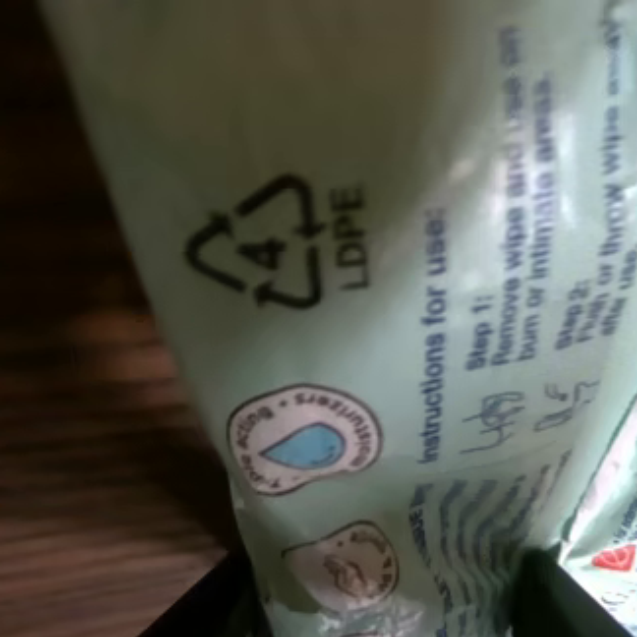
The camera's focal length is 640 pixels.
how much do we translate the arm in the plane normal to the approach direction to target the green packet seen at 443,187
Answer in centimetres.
0.6 right, 6.2 up
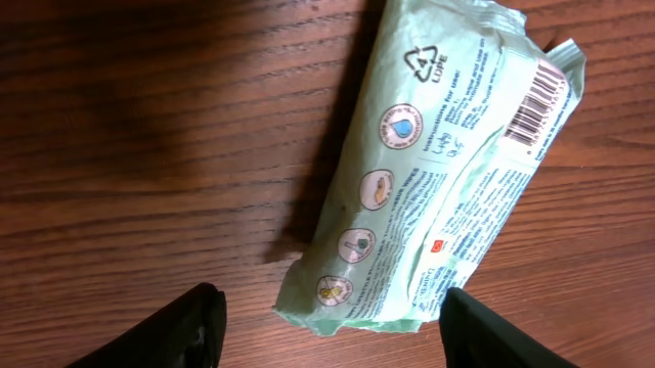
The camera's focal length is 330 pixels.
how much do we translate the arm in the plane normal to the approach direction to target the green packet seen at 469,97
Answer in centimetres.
4.0 right, 5.4 up
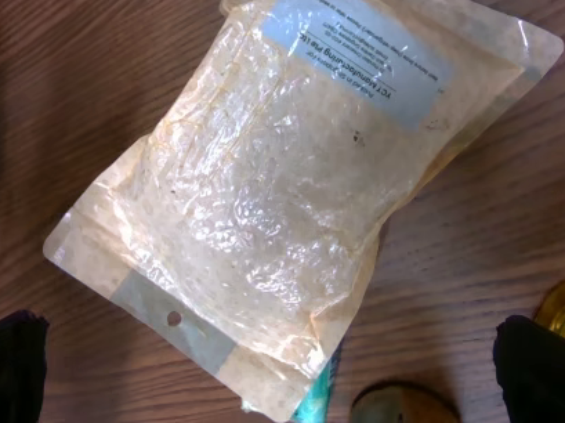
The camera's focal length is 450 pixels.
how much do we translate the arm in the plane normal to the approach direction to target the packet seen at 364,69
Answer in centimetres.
3.4 right, 3.3 up
